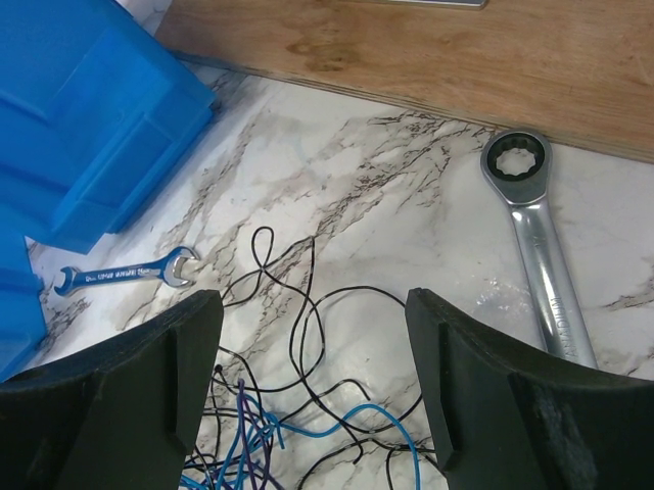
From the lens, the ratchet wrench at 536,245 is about 185 millimetres away.
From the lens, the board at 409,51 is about 233 millimetres away.
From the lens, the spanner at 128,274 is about 298 millimetres away.
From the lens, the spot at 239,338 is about 248 millimetres away.
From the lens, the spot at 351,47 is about 252 millimetres away.
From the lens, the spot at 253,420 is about 226 millimetres away.
